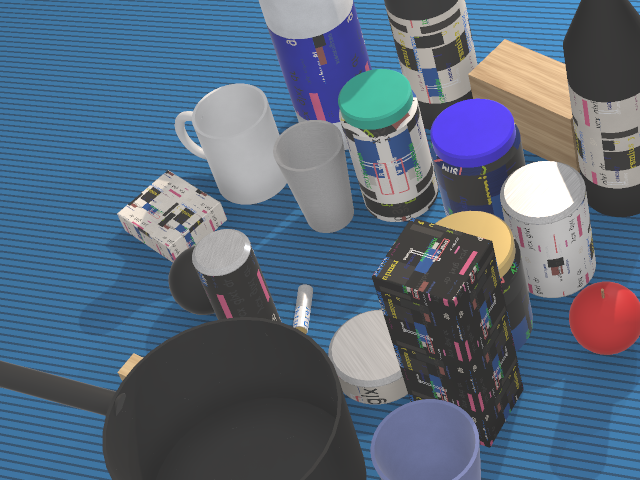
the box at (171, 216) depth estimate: 4.9 feet
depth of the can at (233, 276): 4.2 feet
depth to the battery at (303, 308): 4.6 feet
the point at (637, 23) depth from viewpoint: 4.1 feet
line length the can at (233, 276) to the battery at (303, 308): 0.4 feet
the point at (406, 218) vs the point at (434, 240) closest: The point at (434, 240)
